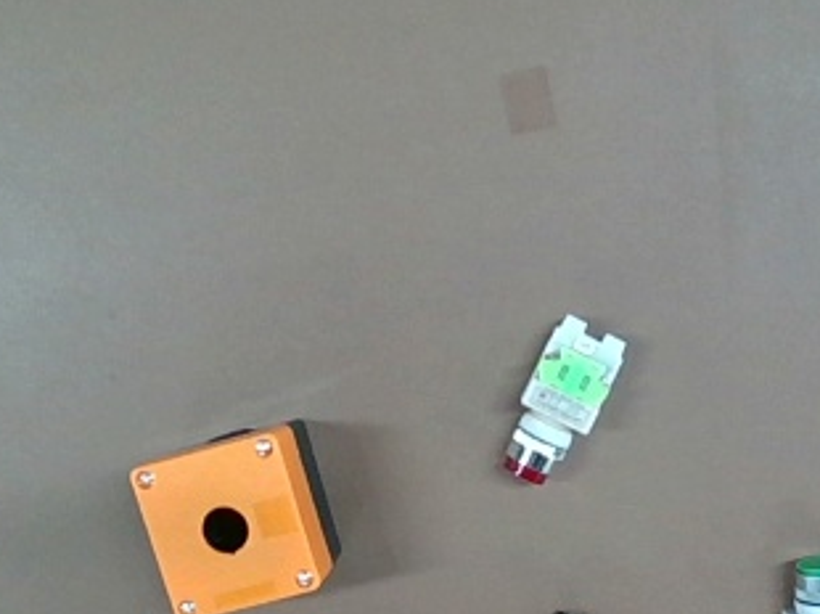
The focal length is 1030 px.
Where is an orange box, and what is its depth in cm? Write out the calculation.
Location: (236, 514)
Endpoints: (214, 442), (261, 603)
Size in the image = √((261 − 214)² + (603 − 442)²) = 168 px
Real size ≈ 7.8 cm
Depth = focal length × real size / size in the image = 1030 × 7.8 / 168 = 47.8 cm
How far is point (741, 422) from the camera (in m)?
0.533
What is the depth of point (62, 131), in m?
0.506
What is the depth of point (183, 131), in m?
0.507
